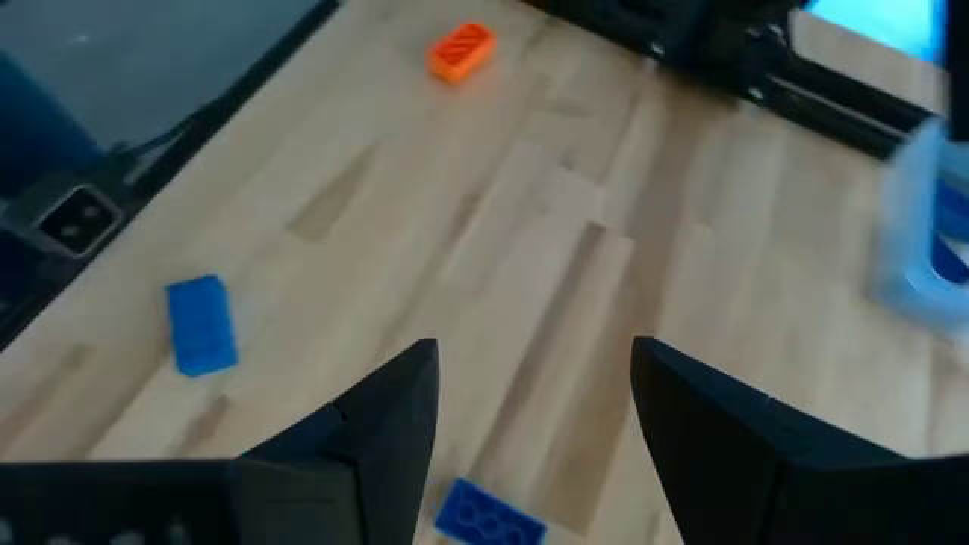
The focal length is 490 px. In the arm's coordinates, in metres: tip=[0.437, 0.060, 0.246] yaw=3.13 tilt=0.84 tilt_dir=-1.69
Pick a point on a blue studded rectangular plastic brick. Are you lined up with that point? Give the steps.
Blue studded rectangular plastic brick: at (203, 339)
Where the gripper would land, going straight down: (462, 468)
Error right in the image ≈ -0.177 m
Error up in the image ≈ 0.074 m
Image right, in the arm's axes = (cos(yaw), sin(yaw)) = (cos(3.13), sin(3.13)) = (-1.000, 0.012)
Image up, in the arm's axes = (-sin(yaw), cos(yaw)) = (-0.012, -1.000)
Move = error right * image right + error up * image up = -0.177 * (-1.000, 0.012) + 0.074 * (-0.012, -1.000) = (0.176, -0.076) m
Target = tip + move = (0.437, 0.060) + (0.176, -0.076) = (0.613, -0.016) m
Distance to move = sqrt(0.176^2 + (-0.076)^2) = 0.192 m
Lined up (within 0.02 m)? 0.192 >= 0.02, so no
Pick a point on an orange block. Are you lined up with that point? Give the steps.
Orange block: at (459, 53)
Where the gripper would land, going straight down: (462, 468)
Error right in the image ≈ -0.018 m
Error up in the image ≈ 0.363 m
Image right, in the arm's axes = (cos(yaw), sin(yaw)) = (cos(3.13), sin(3.13)) = (-1.000, 0.012)
Image up, in the arm's axes = (-sin(yaw), cos(yaw)) = (-0.012, -1.000)
Move = error right * image right + error up * image up = -0.018 * (-1.000, 0.012) + 0.363 * (-0.012, -1.000) = (0.014, -0.363) m
Target = tip + move = (0.437, 0.060) + (0.014, -0.363) = (0.451, -0.303) m
Distance to move = sqrt(0.014^2 + (-0.363)^2) = 0.363 m
Lined up (within 0.02 m)? 0.363 >= 0.02, so no
